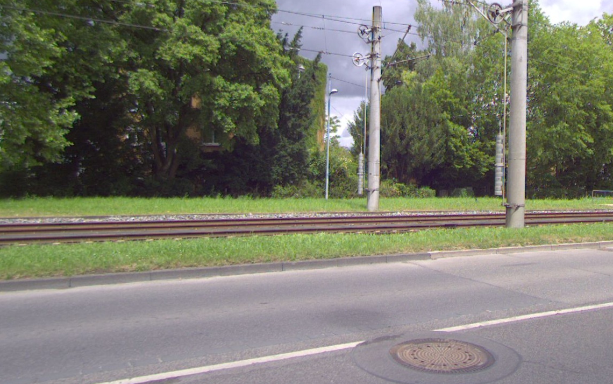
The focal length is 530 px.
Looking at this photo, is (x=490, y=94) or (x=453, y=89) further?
(x=453, y=89)

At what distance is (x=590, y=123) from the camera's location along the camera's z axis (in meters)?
40.6

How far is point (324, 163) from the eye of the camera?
113 ft

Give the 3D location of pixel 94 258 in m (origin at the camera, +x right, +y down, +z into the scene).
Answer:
(-3.00, 0.91, 8.15)

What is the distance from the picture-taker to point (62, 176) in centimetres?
2991

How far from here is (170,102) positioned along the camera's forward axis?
28398 millimetres

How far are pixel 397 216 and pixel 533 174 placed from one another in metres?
31.0

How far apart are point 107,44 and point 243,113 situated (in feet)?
23.4

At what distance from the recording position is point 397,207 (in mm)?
22113

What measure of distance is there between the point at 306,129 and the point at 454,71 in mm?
12437

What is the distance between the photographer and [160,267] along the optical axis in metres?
8.14

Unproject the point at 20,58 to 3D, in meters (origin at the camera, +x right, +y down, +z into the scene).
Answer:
(-11.10, -5.05, 22.47)

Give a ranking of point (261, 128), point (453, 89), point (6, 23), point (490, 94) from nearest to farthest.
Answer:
point (6, 23) → point (261, 128) → point (490, 94) → point (453, 89)

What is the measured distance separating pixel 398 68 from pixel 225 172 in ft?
66.8

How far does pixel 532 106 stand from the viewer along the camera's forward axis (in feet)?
130

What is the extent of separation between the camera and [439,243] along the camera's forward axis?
1037 cm

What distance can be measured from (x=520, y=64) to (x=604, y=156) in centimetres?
3478

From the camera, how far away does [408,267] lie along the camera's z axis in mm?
8700

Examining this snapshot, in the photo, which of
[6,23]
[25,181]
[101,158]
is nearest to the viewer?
[6,23]

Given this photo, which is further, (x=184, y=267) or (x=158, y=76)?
(x=158, y=76)

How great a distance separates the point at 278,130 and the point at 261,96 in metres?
5.57

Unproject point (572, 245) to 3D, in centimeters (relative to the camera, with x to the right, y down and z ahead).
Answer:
(606, 118, 1143)
